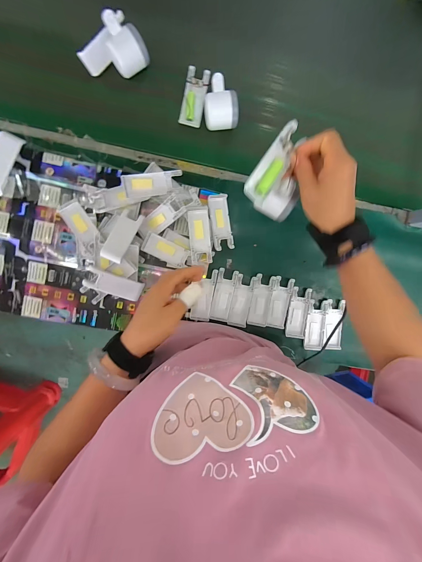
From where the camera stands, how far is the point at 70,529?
0.484 ft

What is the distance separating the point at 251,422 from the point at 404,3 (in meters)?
0.835

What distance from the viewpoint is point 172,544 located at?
0.140 meters

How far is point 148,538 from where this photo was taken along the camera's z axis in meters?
0.142

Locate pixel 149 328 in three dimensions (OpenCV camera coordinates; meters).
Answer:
(-0.073, 0.056, 0.297)

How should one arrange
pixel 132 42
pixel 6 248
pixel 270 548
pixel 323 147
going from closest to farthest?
pixel 270 548 < pixel 323 147 < pixel 132 42 < pixel 6 248

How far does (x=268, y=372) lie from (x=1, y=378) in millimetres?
1518

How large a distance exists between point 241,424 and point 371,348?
0.232 meters

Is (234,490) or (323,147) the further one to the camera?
(323,147)

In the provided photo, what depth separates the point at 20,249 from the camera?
0.474 m

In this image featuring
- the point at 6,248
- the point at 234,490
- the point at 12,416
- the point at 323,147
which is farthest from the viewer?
the point at 12,416

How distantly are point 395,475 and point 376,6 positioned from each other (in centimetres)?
82.5

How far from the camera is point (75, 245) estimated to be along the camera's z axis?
48.0 cm

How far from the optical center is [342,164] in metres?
0.283

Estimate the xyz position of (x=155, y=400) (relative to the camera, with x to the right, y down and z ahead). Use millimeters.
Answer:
(-47, 101, 212)

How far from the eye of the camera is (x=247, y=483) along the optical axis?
0.165 m

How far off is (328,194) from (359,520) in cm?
29.2

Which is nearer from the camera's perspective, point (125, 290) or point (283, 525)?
point (283, 525)

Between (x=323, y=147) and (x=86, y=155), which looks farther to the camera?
(x=86, y=155)

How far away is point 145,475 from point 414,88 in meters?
0.823

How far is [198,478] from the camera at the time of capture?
168mm

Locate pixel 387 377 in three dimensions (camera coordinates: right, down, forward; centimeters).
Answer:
(20.3, 11.1, 28.7)

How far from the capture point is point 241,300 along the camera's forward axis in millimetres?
515
